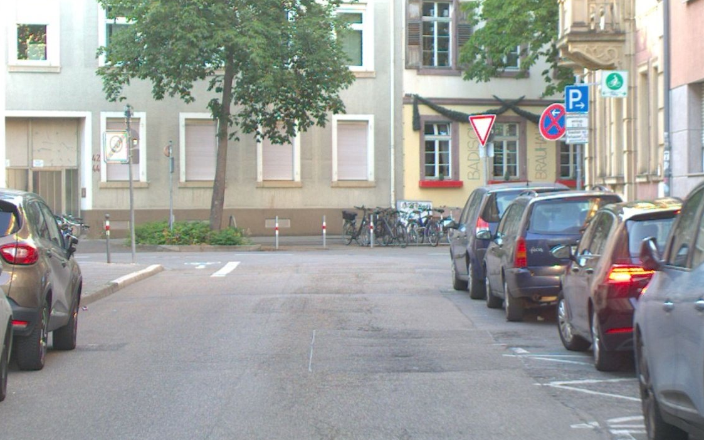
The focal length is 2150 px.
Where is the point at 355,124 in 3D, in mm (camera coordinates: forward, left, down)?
(67929, -101, -2998)

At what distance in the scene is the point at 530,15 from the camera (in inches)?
2432

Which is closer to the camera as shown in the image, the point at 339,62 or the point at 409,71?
the point at 339,62

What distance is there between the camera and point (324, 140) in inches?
2658

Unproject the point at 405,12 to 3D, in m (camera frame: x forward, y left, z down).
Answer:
(68.57, -1.69, -6.57)

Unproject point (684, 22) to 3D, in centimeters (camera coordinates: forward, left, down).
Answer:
(3617, -559, -330)

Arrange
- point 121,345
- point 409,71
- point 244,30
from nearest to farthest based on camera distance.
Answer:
point 121,345, point 244,30, point 409,71

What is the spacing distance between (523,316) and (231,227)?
33973 millimetres

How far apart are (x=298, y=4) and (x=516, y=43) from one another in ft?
24.8

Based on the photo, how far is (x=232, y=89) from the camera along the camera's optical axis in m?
66.4

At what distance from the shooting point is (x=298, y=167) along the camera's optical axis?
67376mm

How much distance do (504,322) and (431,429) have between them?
440 inches

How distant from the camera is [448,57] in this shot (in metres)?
70.0

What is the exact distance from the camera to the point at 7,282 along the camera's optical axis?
1533 cm

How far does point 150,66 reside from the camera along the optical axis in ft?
196

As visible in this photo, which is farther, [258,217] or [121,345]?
[258,217]

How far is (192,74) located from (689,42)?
25381 millimetres

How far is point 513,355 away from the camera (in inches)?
770

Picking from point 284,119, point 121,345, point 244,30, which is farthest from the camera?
point 284,119

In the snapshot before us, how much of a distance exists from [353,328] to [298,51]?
35.4 m

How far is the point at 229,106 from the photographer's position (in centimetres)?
6634

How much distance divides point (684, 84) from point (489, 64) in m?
33.8
